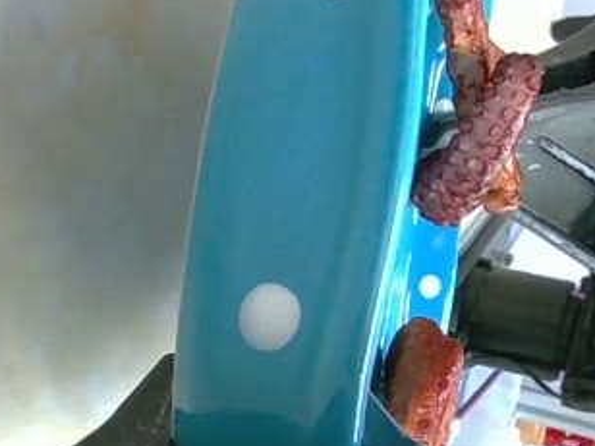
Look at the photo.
which nearer point (219, 195) vs point (151, 56): point (219, 195)
distance from point (56, 39) to point (45, 161) (cm): 2.4
point (246, 64) camera range (cm): 9.7
point (45, 161) depth (from camera) (cm): 16.8
